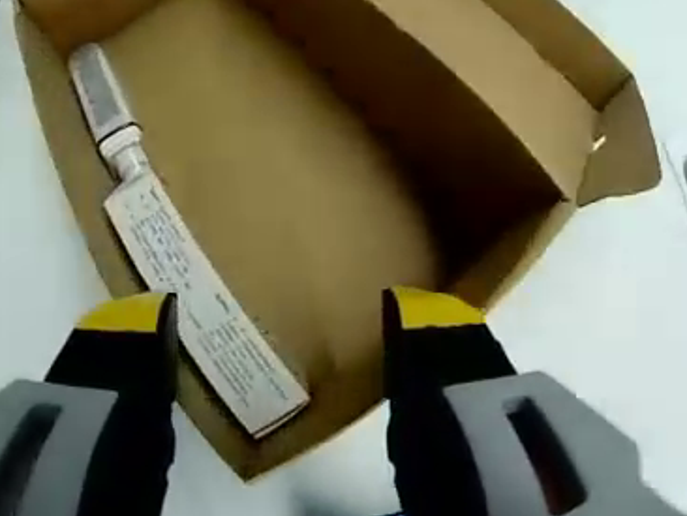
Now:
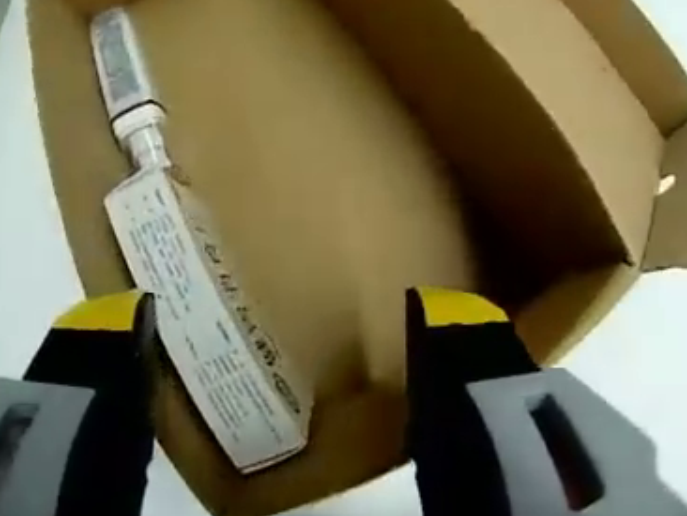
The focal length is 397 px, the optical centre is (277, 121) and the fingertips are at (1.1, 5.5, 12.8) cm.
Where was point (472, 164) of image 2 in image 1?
[416, 150]
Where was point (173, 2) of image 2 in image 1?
[142, 37]
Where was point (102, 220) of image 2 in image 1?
[104, 220]
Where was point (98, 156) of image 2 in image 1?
[92, 169]
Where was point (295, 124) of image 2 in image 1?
[259, 134]
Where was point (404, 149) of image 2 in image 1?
[356, 146]
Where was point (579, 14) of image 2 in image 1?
[506, 16]
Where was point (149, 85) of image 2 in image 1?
[127, 109]
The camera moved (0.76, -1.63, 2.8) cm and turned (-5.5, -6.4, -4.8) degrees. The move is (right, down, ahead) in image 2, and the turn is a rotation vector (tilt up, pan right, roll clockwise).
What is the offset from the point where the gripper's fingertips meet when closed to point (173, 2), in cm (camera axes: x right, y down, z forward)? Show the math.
In image 1: (142, 37)
Lens distortion: too large to triangulate
Depth by eye ≈ 25.9 cm
Right of the camera ≈ -7.2 cm
Down from the camera ≈ -8.2 cm
Offset = (right, down, depth) − fingertips = (-7.2, -8.2, 25.9) − (1.1, 5.5, 12.8) = (-8.3, -13.7, 13.1) cm
Would closing now pinch that exact spot? no
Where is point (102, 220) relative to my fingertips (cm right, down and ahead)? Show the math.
In image 1: (104, 220)
Lens distortion: significant, but it mostly cancels in the depth
Corrected for the turn = (104, 220) rotated by (5.5, 6.4, 4.8) degrees = (151, 165)
Shift in y = 165 − 220 = -55 px
Pixels from centre = 165 − 121 = 44 px
Depth = (focal length × move down − pixels from centre × move ahead) / shift = (397 × (-1.63) − 44 × 2.8) / (-55) = (-647.11 − 123.2) / (-55) = -770.31 / (-55) = 14.0 cm
Right of the camera ≈ -6.8 cm
Down from the camera ≈ 3.9 cm
Offset = (right, down, depth) − fingertips = (-6.8, 3.9, 14.0) − (1.1, 5.5, 12.8) = (-7.9, -1.6, 1.2) cm
Would closing now pinch that exact spot? no
